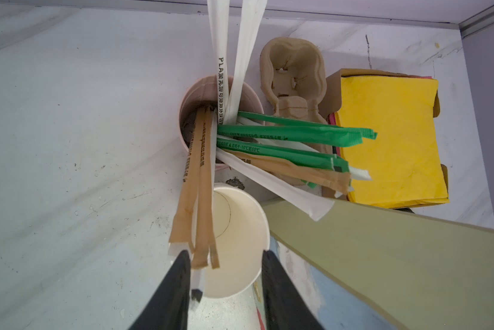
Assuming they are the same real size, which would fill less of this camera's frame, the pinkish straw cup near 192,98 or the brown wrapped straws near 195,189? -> the pinkish straw cup
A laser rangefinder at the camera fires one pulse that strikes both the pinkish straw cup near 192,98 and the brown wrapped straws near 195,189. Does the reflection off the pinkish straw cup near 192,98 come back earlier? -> no
